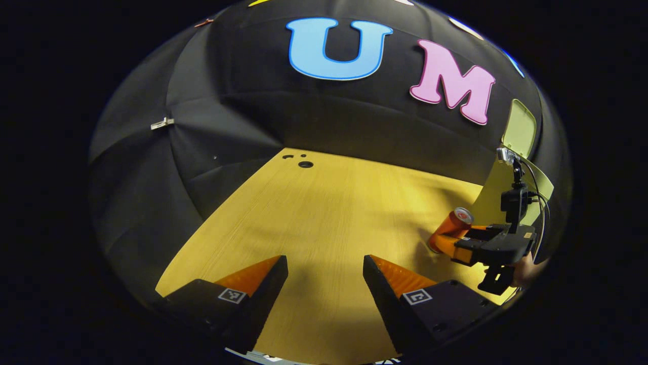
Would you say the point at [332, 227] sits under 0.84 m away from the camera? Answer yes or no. yes
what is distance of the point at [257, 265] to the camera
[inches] ~4.7 in
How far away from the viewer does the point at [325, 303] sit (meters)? ~0.187 m
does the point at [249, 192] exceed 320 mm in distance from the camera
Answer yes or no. yes
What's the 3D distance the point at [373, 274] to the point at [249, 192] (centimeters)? ~38.2 cm
